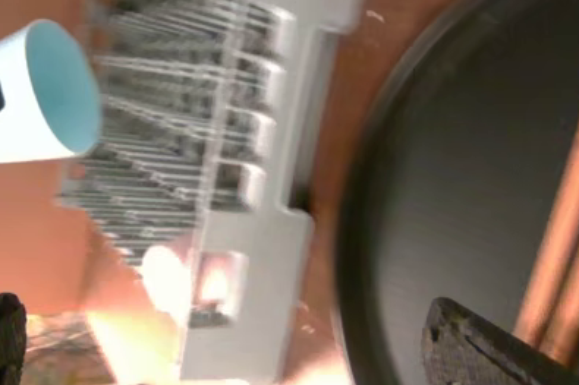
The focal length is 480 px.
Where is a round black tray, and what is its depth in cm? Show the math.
Location: (458, 166)
Edges: (392, 77), (563, 167)
Size in pixels = √((563 - 392)² + (167 - 77)²) = 193 px
Real size ≈ 11.5 cm
Depth = focal length · real size / size in pixels = 480 · 11.5 / 193 = 28.6 cm
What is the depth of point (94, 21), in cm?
74.8
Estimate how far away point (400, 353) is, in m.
0.31
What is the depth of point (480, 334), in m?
0.07
